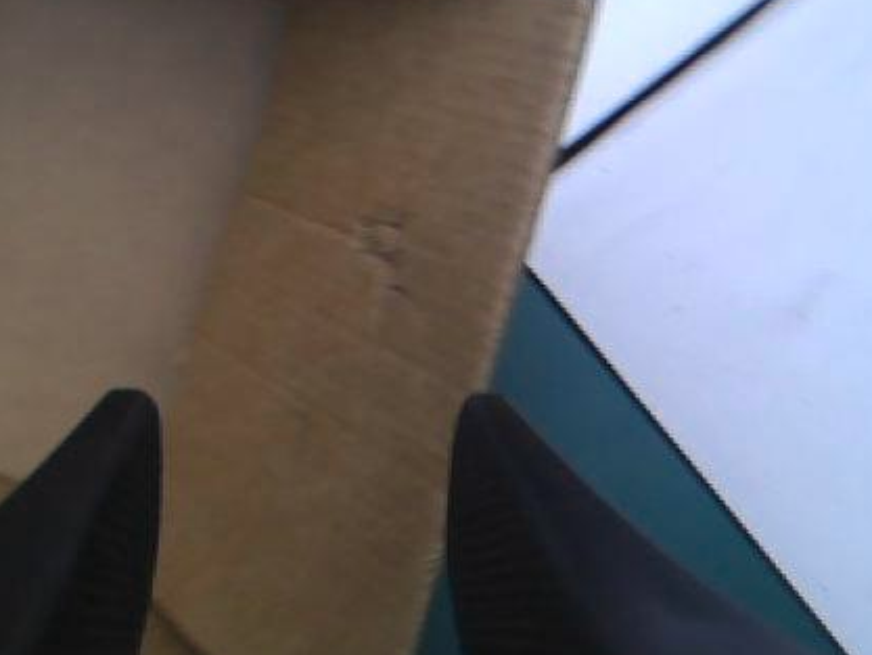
Relative to the end effector, the box at pixel column 214, row 153 falls on the left.
The camera sees the box at pixel column 214, row 153 at a depth of 348 millimeters.
